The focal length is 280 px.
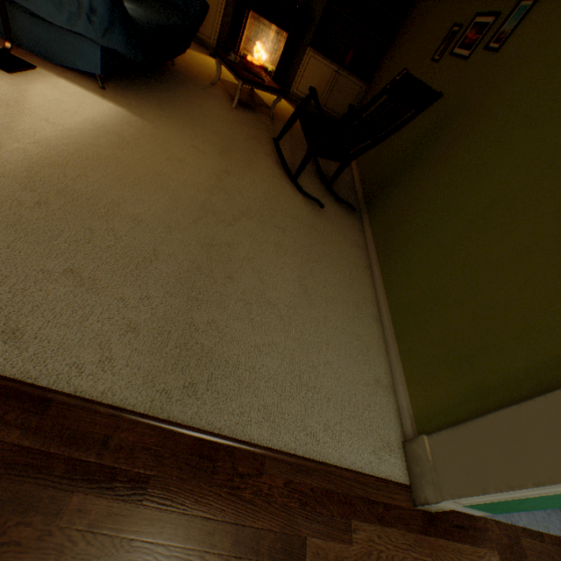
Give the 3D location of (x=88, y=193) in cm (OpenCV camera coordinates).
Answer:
(-105, -48, 154)

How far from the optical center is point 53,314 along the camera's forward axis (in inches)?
42.2

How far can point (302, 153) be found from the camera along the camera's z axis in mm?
3412

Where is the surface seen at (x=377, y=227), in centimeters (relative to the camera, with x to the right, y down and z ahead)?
(87, -48, 253)

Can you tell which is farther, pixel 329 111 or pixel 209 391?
pixel 329 111

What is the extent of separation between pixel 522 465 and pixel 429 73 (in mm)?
3300

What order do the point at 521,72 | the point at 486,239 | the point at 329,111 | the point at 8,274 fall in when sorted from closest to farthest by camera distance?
the point at 8,274 < the point at 486,239 < the point at 521,72 < the point at 329,111

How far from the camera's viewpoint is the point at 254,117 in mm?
3520

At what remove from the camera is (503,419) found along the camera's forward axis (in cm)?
102

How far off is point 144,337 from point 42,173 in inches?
43.8

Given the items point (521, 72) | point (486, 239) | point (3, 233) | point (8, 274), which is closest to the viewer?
point (8, 274)

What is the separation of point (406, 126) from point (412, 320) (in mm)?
2134

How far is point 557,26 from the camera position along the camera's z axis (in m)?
1.50

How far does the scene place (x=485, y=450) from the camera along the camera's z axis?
3.39 feet

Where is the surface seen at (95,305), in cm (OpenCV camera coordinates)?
(-77, 10, 116)

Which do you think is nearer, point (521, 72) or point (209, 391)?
point (209, 391)

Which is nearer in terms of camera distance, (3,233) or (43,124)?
(3,233)

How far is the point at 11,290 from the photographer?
3.49ft

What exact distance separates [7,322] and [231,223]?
1.24 metres

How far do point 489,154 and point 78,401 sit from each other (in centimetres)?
228

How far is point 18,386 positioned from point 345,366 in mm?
1357

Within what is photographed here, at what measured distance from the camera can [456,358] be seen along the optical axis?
1306 millimetres

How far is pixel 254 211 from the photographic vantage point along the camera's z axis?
2133mm
